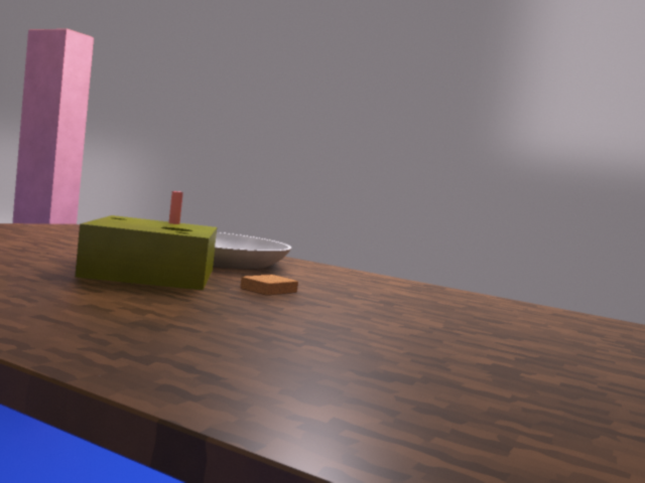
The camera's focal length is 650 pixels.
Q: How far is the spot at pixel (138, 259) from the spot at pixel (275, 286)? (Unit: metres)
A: 0.16 metres
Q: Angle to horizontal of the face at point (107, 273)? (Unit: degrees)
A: 90°
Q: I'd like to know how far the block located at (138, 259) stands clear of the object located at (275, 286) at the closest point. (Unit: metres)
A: 0.04 metres
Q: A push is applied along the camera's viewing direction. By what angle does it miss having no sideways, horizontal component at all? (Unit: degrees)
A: 85°
